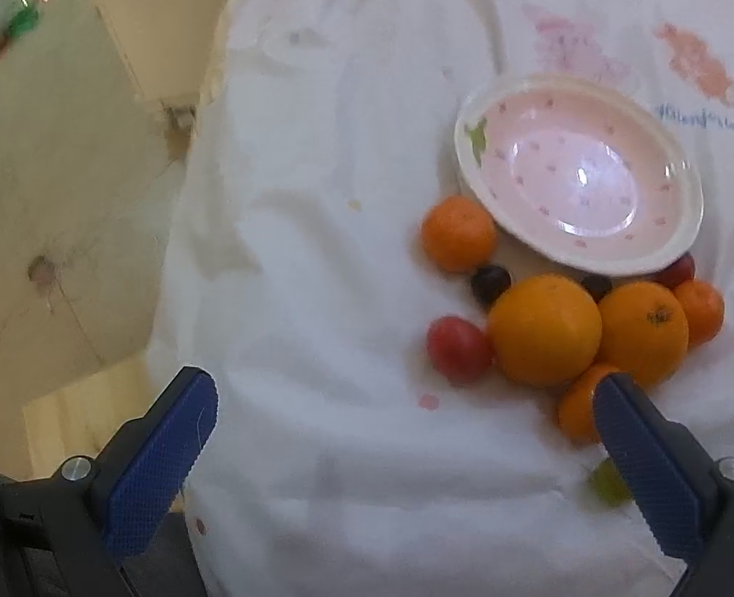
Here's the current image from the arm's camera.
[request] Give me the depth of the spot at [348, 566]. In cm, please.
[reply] 18.7
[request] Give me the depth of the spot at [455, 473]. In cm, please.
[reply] 20.4
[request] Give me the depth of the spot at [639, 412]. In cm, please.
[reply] 8.3
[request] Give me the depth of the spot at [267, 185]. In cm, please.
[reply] 27.1
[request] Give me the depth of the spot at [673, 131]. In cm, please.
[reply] 31.1
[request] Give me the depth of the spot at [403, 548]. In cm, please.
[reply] 18.9
